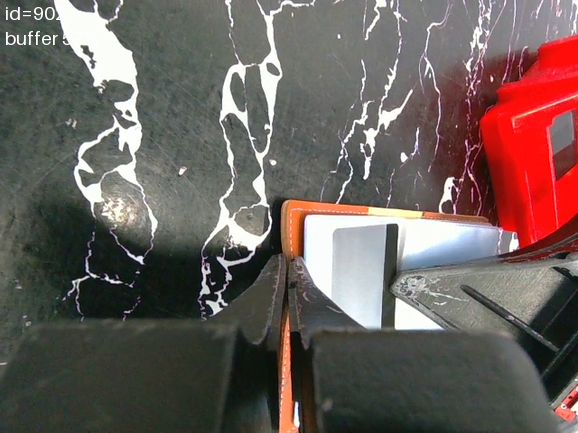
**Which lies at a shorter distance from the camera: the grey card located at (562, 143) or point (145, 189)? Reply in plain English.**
Point (145, 189) is nearer.

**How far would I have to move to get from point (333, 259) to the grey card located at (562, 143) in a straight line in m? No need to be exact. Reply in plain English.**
About 0.28 m.

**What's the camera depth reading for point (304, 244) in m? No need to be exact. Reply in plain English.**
It's 0.16 m away.

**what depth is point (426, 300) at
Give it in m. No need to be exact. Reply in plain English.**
0.19 m, roughly.

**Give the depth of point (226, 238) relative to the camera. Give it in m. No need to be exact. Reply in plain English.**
Roughly 0.14 m from the viewpoint.

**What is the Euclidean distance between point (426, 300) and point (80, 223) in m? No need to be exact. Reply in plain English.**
Somewhere around 0.16 m.

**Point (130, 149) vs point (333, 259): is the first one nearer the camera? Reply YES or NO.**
YES.

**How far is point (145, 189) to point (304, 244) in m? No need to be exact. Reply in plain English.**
Straight line: 0.07 m.

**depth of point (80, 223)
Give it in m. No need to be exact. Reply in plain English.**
Approximately 0.11 m.

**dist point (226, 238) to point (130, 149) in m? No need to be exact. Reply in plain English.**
About 0.05 m, straight-line.

